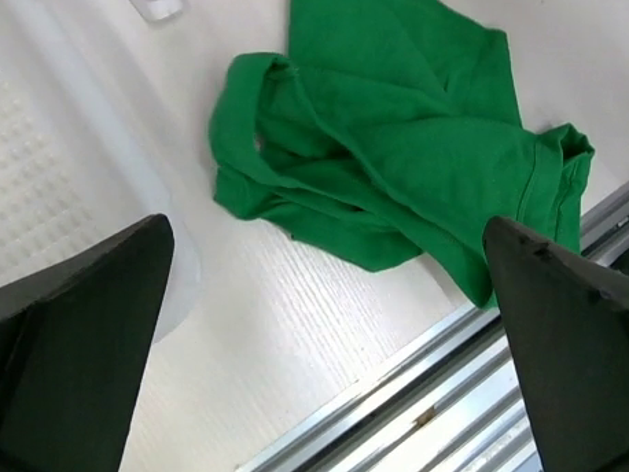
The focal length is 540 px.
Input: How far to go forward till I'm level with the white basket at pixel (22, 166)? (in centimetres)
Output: roughly 16.0 cm
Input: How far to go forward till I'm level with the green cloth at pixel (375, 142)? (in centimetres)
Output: roughly 19.5 cm
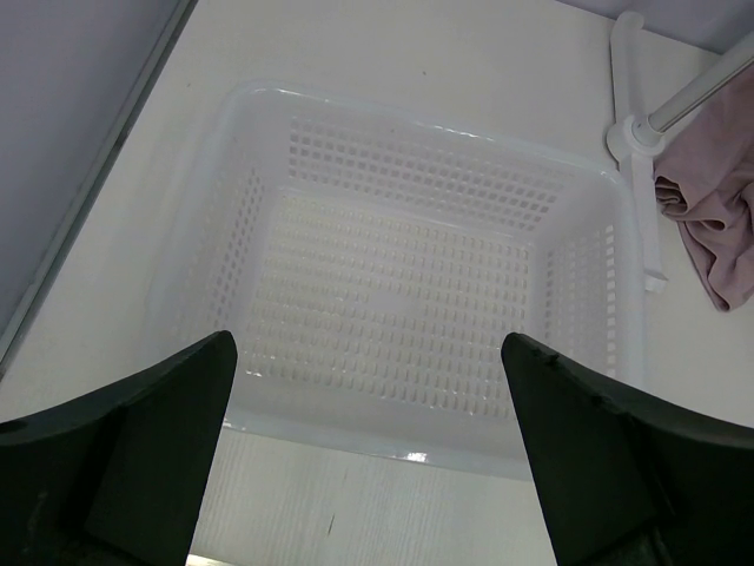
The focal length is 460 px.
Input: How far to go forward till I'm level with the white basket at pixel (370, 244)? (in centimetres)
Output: roughly 23.8 cm
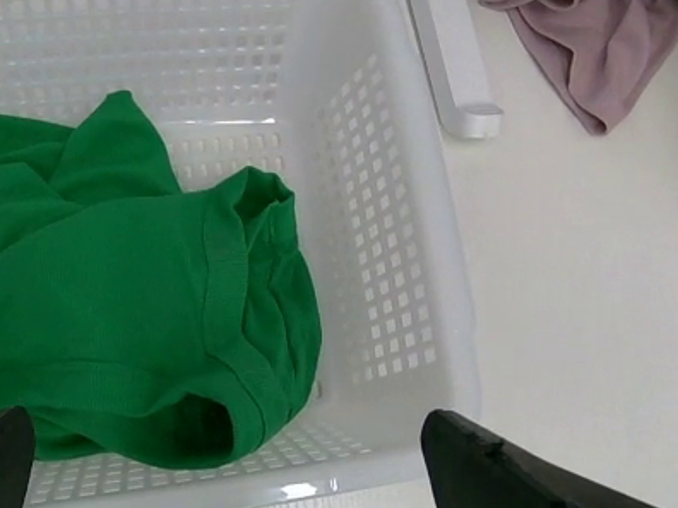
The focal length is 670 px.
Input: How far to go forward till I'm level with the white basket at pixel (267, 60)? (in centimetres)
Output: roughly 28.8 cm
